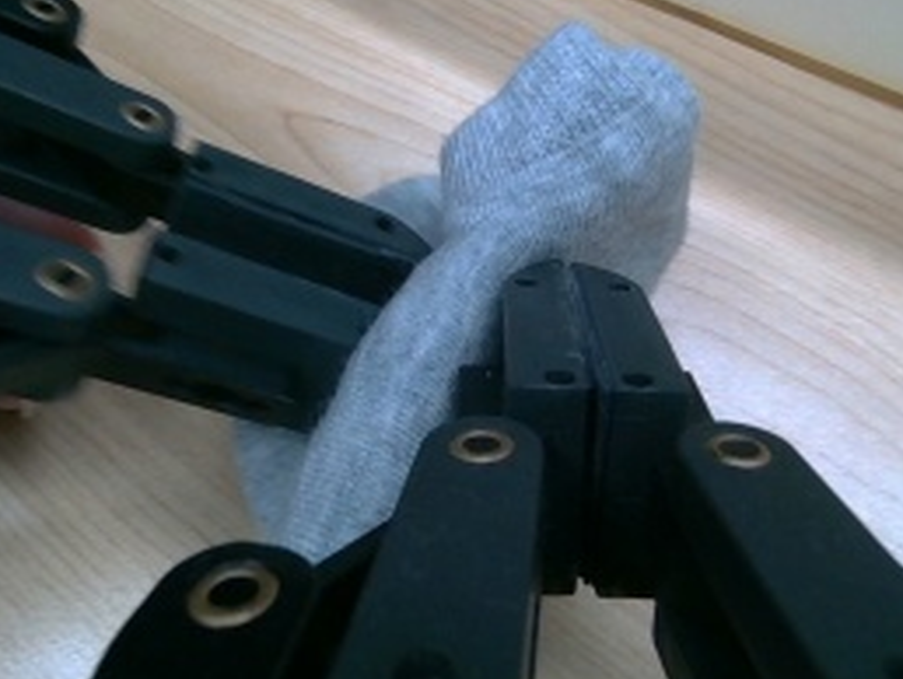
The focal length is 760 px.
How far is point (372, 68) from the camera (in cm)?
18.5
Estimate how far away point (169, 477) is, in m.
0.135
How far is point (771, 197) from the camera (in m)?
0.161
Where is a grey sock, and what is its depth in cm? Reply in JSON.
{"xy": [568, 155], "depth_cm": 9.1}
